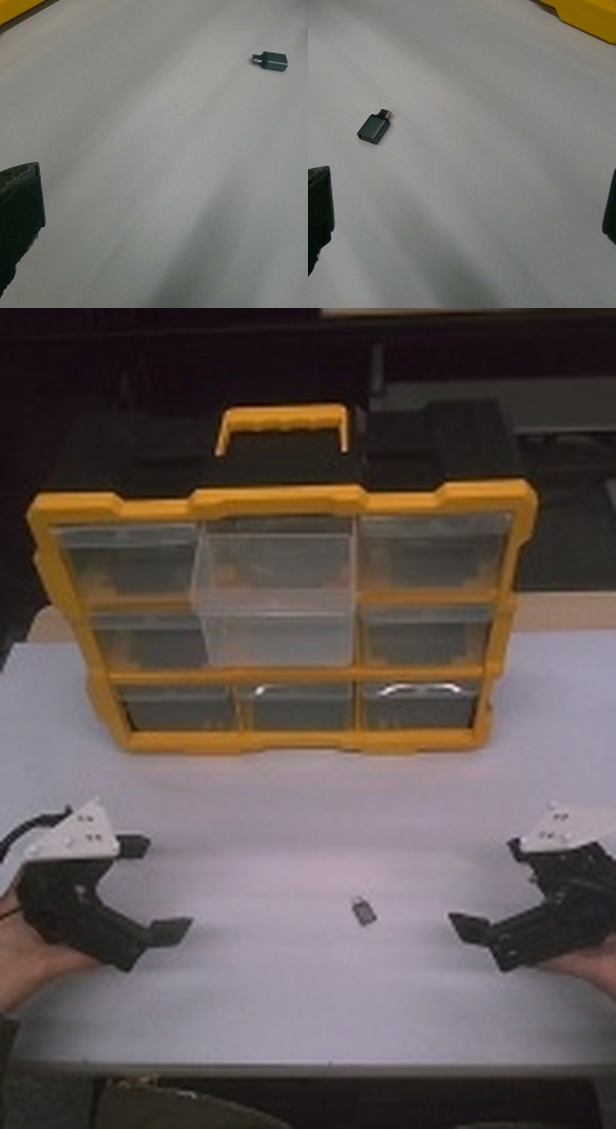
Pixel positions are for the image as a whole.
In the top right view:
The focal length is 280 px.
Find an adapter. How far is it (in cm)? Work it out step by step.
Pixel: (375, 127)
Edge pixels: (367, 120), (385, 132)
Span in pixels = √((385 − 367)² + (132 − 120)²) = 22 px
Actual span ≈ 1.5 cm
Depth = focal length × actual span / span in pixels = 280 × 1.5 / 22 = 19.1 cm
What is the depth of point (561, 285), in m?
0.131
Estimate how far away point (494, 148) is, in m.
0.176
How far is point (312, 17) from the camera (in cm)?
28.3
